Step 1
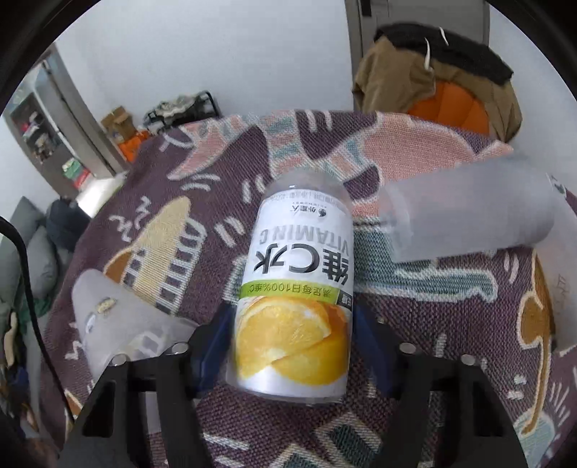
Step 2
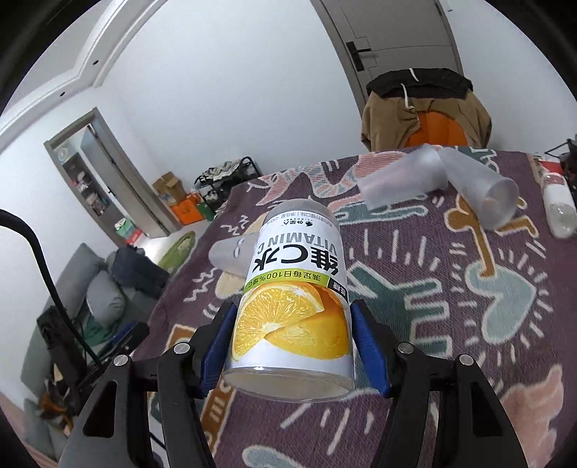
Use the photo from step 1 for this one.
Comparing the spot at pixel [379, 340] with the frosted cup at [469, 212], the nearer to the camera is the spot at pixel [379, 340].
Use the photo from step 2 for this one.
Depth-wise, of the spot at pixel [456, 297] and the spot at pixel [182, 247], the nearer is the spot at pixel [456, 297].
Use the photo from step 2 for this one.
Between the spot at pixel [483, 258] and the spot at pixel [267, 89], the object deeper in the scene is the spot at pixel [267, 89].
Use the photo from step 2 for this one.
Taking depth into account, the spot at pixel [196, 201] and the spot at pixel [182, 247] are 55.9 cm apart.
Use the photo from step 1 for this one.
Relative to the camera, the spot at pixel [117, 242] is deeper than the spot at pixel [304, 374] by 14.4 cm.
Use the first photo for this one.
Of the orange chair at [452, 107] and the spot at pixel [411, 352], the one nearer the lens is the spot at pixel [411, 352].
